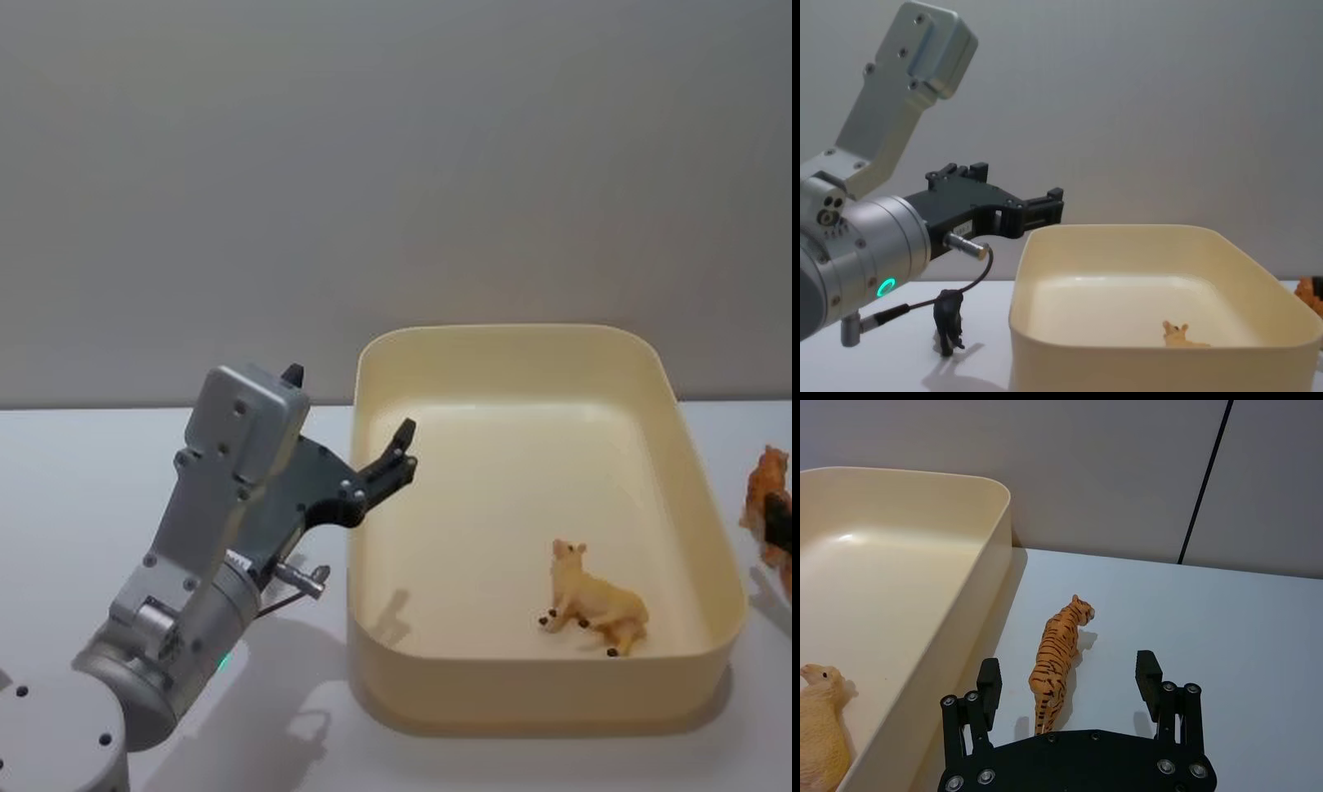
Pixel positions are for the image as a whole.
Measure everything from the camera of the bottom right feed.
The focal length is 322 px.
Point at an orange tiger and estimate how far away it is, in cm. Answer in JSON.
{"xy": [1057, 657], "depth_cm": 21.0}
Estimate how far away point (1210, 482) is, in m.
0.312
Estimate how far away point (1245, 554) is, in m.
0.358
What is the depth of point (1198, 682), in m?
0.264
